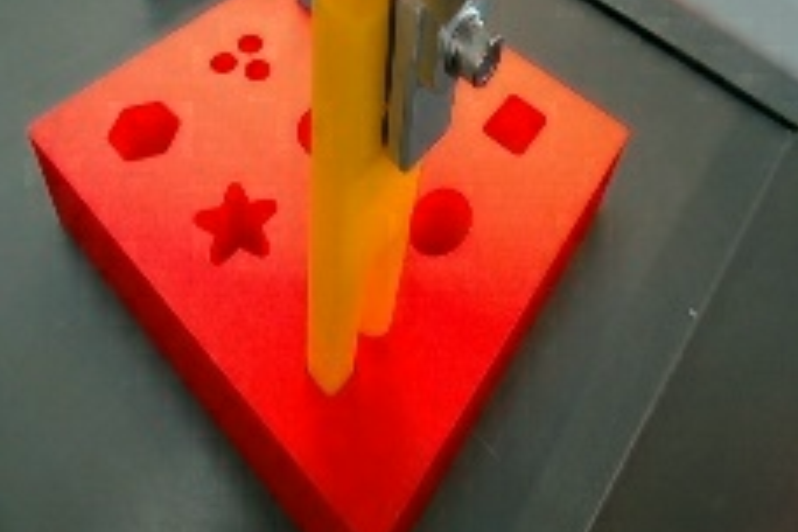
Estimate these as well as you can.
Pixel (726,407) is 4.0 centimeters above the table.
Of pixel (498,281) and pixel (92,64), pixel (92,64) is lower.
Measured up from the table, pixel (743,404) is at 4.4 centimeters.
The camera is 23.9 centimeters above the table.
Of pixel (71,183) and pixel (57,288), pixel (57,288) is lower.
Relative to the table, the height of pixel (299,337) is 4.2 centimeters.
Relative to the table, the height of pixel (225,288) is 4.2 centimeters.
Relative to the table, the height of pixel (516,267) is 3.8 centimeters.
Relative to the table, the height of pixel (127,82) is 4.6 centimeters.
